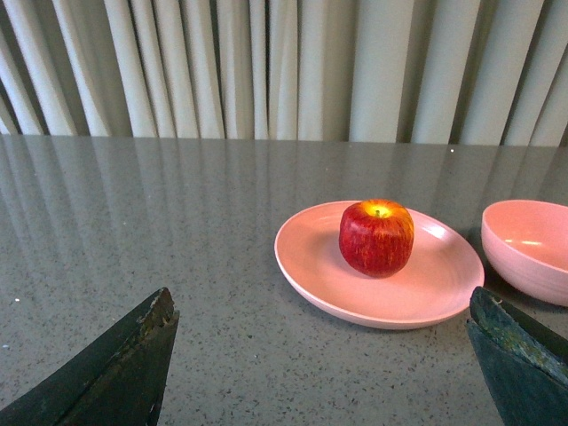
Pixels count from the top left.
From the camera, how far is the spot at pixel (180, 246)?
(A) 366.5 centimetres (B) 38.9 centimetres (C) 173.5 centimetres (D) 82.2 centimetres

B

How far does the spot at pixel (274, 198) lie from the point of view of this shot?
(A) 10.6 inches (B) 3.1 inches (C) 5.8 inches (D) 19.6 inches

D

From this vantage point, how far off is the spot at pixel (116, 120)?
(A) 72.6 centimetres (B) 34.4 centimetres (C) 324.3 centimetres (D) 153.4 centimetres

A

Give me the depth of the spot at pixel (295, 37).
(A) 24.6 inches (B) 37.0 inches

A

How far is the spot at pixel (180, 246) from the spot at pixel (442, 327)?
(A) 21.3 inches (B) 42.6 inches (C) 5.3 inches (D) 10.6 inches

D

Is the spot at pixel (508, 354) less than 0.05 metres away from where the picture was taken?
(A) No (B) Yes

A

